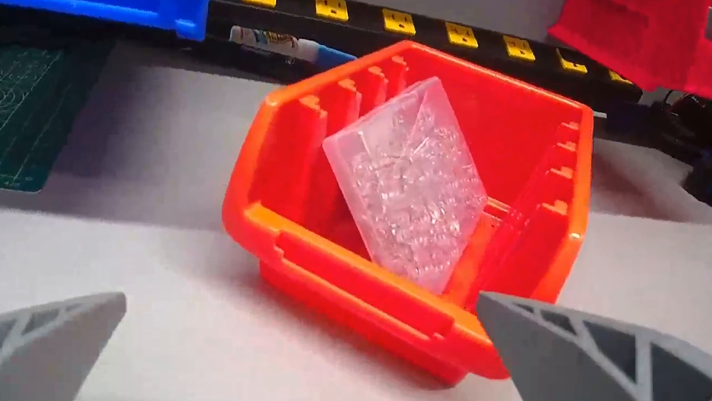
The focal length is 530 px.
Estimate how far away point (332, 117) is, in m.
0.210
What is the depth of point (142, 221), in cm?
22.1
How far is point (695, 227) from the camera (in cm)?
34.4
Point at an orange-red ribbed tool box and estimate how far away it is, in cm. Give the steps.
Location: (352, 288)
Edge pixels: (253, 122), (569, 268)
Span in pixels = √((569 - 253)² + (268 - 122)²) = 348 px
Real span ≈ 10.4 cm
Depth = focal length · real span / span in pixels = 530 · 10.4 / 348 = 15.8 cm
